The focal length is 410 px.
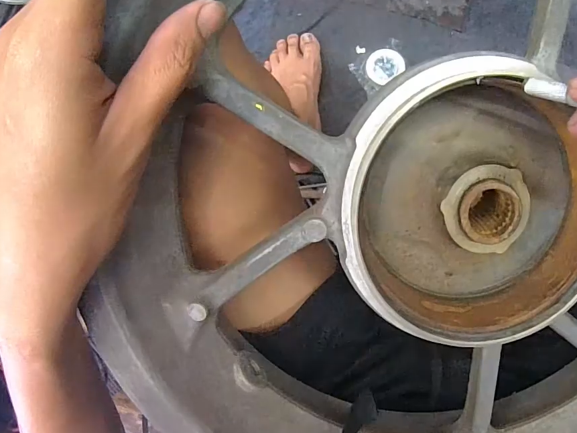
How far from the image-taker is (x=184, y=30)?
0.127 metres

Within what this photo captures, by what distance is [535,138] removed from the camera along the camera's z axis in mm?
201

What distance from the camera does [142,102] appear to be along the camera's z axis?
11.9 cm

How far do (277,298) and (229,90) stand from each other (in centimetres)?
15.4

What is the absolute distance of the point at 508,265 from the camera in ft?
0.745

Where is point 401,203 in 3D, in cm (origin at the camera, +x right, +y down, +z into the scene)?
(6.2, -0.7, 22.0)

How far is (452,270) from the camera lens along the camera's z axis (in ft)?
0.765

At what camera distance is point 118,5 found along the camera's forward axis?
4.88 inches

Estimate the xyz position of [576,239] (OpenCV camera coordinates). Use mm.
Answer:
(173, 12, 205)

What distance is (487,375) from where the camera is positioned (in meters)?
0.219

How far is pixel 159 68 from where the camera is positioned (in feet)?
0.398

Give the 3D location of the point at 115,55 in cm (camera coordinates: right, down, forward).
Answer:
(-6.5, -5.8, 13.3)

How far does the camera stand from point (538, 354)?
270 millimetres
